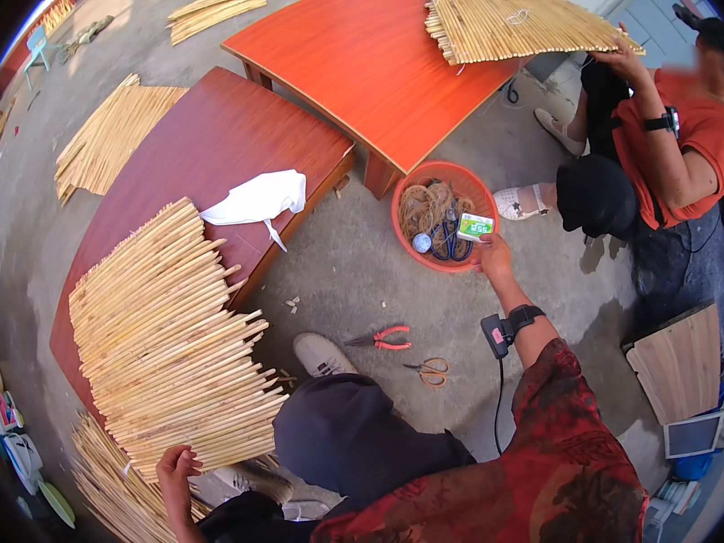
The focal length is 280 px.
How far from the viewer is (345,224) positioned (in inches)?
26.98

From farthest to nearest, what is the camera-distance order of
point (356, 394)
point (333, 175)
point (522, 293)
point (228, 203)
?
1. point (333, 175)
2. point (228, 203)
3. point (522, 293)
4. point (356, 394)

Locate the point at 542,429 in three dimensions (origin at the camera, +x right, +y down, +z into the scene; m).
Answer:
(0.177, 0.158, 0.200)

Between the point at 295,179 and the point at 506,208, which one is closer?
the point at 295,179

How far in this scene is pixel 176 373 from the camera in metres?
0.410

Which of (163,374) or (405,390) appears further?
(405,390)

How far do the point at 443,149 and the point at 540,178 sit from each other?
379 millimetres

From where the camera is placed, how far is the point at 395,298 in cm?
68.3

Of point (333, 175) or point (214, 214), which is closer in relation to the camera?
point (214, 214)

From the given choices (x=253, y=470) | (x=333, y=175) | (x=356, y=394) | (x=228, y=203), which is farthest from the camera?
(x=253, y=470)

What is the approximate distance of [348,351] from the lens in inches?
25.85

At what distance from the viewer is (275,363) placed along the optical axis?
24.76 inches

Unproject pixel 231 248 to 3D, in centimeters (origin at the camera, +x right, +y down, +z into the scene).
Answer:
(-23.6, -4.1, 46.3)

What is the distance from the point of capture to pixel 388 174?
570mm

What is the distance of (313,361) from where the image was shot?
59.9 centimetres

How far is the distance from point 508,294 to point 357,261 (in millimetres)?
372

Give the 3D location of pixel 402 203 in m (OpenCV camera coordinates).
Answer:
(0.095, -0.163, 0.645)

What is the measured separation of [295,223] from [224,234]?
137 mm

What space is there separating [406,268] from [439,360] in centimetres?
25.4

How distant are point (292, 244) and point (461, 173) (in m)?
0.462

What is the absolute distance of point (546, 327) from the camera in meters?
0.339

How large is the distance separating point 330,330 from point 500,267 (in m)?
0.411

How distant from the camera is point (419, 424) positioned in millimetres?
655
